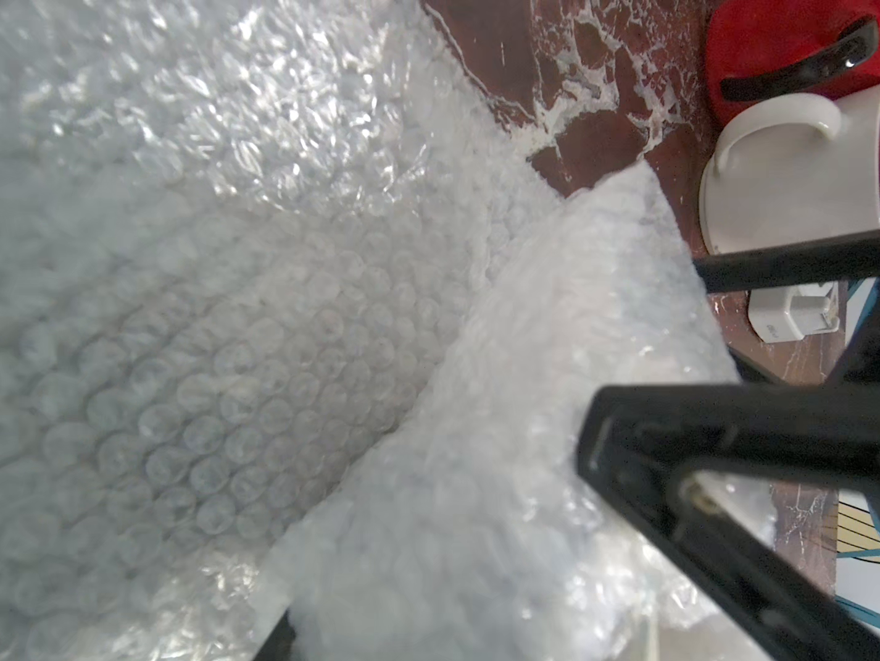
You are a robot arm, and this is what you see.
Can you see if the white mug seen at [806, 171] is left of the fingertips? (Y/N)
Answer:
N
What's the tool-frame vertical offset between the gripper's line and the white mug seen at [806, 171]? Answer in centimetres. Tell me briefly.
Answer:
Nudge it 7.6 cm up.
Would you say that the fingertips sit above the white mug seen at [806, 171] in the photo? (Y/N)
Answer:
N.
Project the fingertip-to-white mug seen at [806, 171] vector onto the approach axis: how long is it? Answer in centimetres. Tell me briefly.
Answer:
Roughly 18.6 cm.
